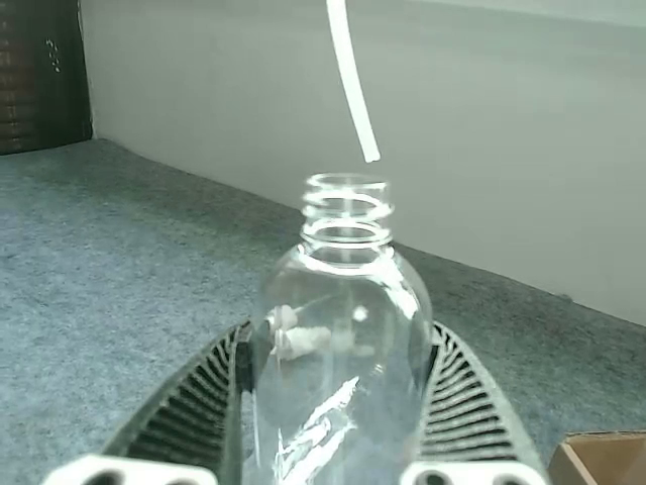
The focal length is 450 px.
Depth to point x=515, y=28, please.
Roughly 39.0 centimetres

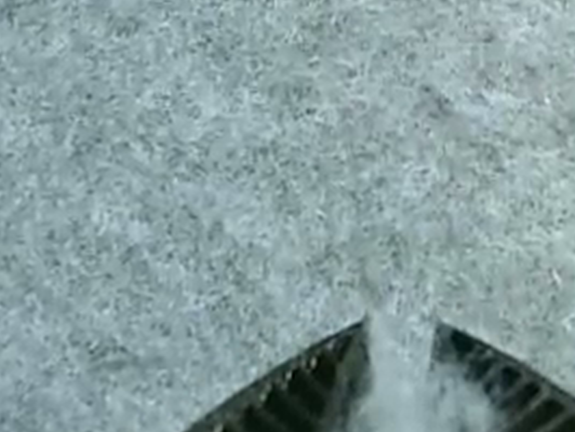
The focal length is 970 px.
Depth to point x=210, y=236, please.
Roughly 18.4 centimetres

